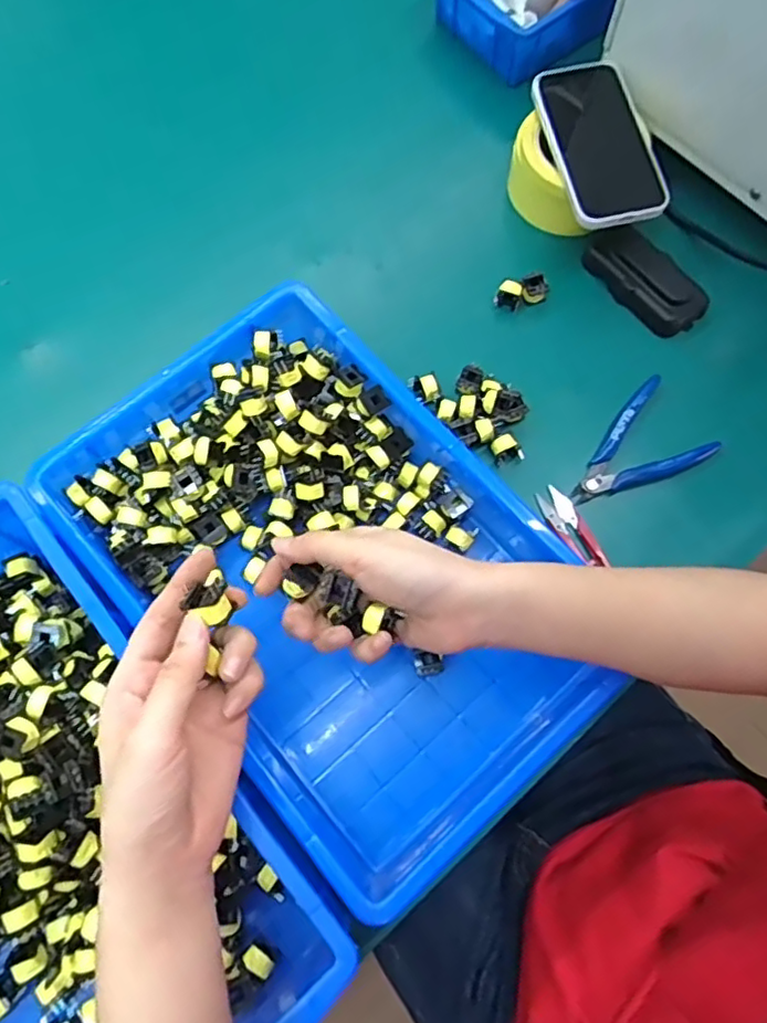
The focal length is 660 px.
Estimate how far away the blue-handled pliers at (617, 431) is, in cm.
51.0
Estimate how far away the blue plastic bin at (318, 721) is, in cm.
45.3
